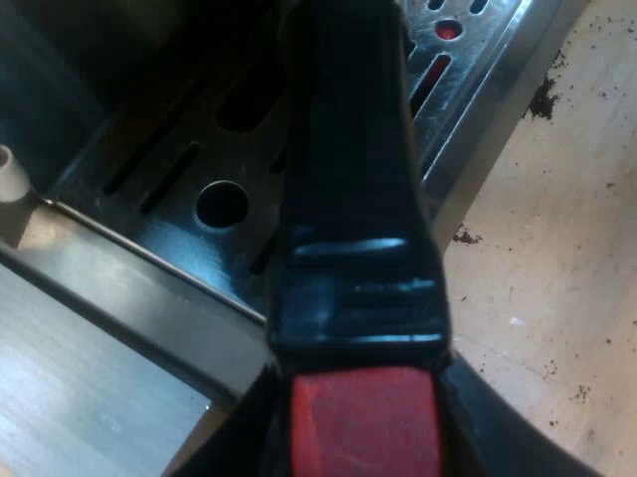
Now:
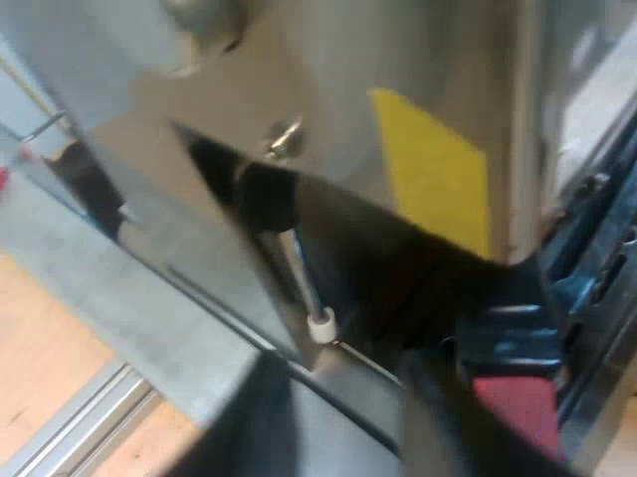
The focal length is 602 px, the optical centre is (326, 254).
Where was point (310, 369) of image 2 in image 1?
[15, 244]
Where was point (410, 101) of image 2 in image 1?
out of view
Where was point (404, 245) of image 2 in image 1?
[154, 58]
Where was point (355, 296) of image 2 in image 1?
[74, 132]
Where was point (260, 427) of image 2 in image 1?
on the gripper
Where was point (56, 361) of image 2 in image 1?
out of view
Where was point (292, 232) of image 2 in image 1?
out of view
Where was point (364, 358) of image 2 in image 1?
[92, 221]
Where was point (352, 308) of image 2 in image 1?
[73, 151]
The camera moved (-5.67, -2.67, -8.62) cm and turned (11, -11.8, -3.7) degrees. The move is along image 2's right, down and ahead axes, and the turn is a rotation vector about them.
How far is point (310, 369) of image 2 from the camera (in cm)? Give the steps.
In image 1: (15, 244)
Lens distortion: small
Without the rotation = (15, 244) rotated by (-11, 11.8, 3.7) degrees = (154, 342)
Disparity in x = 154 - 310 = -156 px
Pixels from centre = 154 - 326 = -172 px
Depth = (focal length * move right - pixels from centre * move ahead) / disparity = (602 * (-5.67) - (-172) * (-8.62)) / (-156) = (-3413.34 - 1482.64) / (-156) = -4895.98 / (-156) = 31.4 cm
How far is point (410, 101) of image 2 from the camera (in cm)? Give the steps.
In image 1: out of view, so can't triangulate
Depth ~ 11.2 cm
